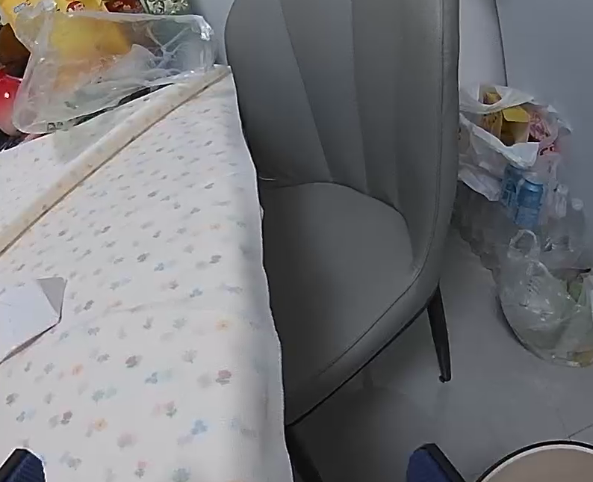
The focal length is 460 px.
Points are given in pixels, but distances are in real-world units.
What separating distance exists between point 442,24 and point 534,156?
56.6 centimetres

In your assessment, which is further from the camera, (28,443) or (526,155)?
(526,155)

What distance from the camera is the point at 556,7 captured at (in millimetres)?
779

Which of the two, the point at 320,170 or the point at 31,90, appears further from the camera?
the point at 320,170

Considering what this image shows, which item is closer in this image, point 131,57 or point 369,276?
point 131,57

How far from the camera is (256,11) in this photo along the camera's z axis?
747 mm

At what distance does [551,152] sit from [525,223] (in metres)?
0.208

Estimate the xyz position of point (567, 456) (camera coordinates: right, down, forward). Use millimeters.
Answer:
(313, 217, 406)

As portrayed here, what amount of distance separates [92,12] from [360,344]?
535mm

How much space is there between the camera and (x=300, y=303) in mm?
640

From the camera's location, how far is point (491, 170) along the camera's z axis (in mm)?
986

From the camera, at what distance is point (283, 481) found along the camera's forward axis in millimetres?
181

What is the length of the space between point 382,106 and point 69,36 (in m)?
0.438

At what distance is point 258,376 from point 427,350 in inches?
35.54

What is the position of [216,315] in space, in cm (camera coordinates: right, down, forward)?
(-4.2, 3.9, 23.5)

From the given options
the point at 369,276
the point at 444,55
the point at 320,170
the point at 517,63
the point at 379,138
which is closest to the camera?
the point at 444,55

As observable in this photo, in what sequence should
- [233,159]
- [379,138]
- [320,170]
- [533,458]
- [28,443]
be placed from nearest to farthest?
[28,443] < [233,159] < [533,458] < [379,138] < [320,170]

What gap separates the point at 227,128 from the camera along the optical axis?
436 mm

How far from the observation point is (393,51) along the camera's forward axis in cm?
59.0

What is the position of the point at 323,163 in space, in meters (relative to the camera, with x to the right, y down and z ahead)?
(0.052, -0.144, 0.845)

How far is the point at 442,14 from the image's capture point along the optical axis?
0.460 metres

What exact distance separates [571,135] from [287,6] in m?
0.713

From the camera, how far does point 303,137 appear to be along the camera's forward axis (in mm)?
829
